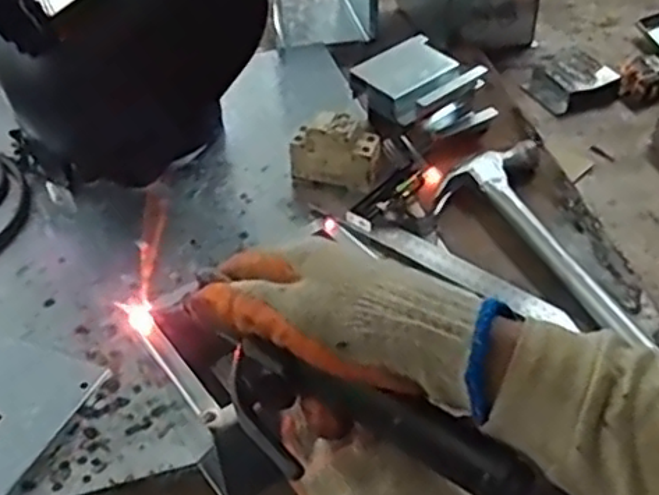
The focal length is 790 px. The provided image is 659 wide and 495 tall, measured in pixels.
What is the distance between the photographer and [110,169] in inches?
31.41

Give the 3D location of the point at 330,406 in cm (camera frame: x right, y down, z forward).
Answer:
(0.1, 8.5, 42.6)

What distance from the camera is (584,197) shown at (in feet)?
2.652

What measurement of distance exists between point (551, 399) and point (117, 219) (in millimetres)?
520

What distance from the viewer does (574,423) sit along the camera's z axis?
0.363 meters

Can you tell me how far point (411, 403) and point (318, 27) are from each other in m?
0.830

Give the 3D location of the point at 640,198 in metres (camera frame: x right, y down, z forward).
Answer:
(0.318, -0.050, 0.801)

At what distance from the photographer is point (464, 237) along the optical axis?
74.5 cm

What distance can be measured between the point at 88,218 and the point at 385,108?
0.322m

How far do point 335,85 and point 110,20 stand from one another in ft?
0.970

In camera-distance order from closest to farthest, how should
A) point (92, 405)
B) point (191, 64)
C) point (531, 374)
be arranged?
point (531, 374) < point (92, 405) < point (191, 64)

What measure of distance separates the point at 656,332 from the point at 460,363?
1.101ft

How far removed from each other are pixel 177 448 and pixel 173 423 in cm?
2.4

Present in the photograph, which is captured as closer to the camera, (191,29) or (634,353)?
(634,353)

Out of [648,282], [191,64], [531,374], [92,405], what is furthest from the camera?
[191,64]

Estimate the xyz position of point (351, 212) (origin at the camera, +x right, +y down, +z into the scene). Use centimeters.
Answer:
(2.1, -3.3, 74.9)

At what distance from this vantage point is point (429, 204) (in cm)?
77.6

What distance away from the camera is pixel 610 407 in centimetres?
35.8

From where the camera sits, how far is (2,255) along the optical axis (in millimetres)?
742

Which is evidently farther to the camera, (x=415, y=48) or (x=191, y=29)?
(x=415, y=48)

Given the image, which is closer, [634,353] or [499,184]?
[634,353]

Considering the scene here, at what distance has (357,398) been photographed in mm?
411

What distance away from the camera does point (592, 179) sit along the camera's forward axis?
83.3 centimetres
